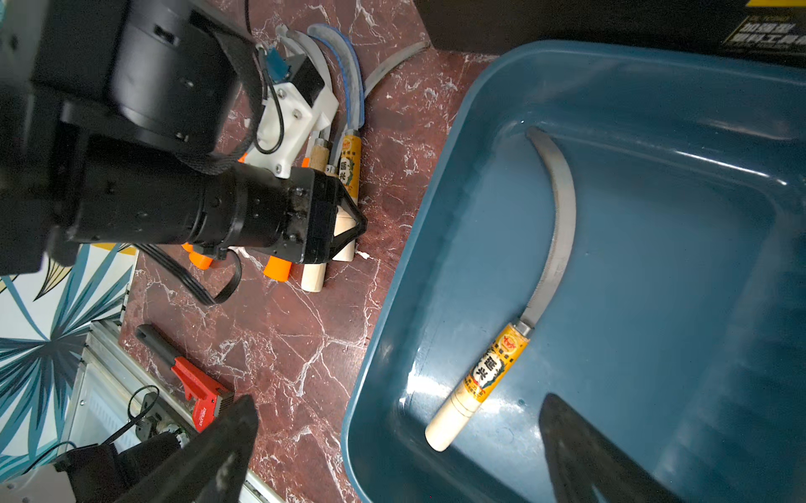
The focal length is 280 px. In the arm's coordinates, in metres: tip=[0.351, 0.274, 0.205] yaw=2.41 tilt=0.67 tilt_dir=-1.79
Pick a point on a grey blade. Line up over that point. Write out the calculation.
Grey blade: pixel (552, 158)
Going straight down, the gripper lands at: (468, 326)
Offset right in the picture ≈ 0.075 m
Offset up in the picture ≈ 0.136 m
Picture right, in the arm's axes = (cos(yaw), sin(yaw)) = (cos(2.41), sin(2.41)) = (-0.744, 0.668)
Picture up, in the arm's axes = (-sin(yaw), cos(yaw)) = (-0.668, -0.744)
Move = offset right · picture right + offset up · picture up = 0.075 · (-0.744, 0.668) + 0.136 · (-0.668, -0.744) = (-0.147, -0.051) m
New position = tip + move = (0.351, 0.274) + (-0.147, -0.051) = (0.204, 0.223) m
Distance to move = √((-0.147)² + (-0.051)²) = 0.156 m
Lined up already (within 0.02 m)? 0.156 ≥ 0.02, so no
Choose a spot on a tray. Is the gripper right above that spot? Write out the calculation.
Tray: pixel (667, 344)
Going straight down, the gripper lands at: (468, 326)
Offset right in the picture ≈ 0.146 m
Offset up in the picture ≈ -0.004 m
Picture right, in the arm's axes = (cos(yaw), sin(yaw)) = (cos(2.41), sin(2.41)) = (-0.744, 0.668)
Picture up, in the arm's axes = (-sin(yaw), cos(yaw)) = (-0.668, -0.744)
Move = offset right · picture right + offset up · picture up = 0.146 · (-0.744, 0.668) + (-0.004) · (-0.668, -0.744) = (-0.106, 0.101) m
New position = tip + move = (0.351, 0.274) + (-0.106, 0.101) = (0.245, 0.375) m
Distance to move = √((-0.106)² + 0.101²) = 0.146 m
Lined up (within 0.02 m)? 0.146 ≥ 0.02, so no
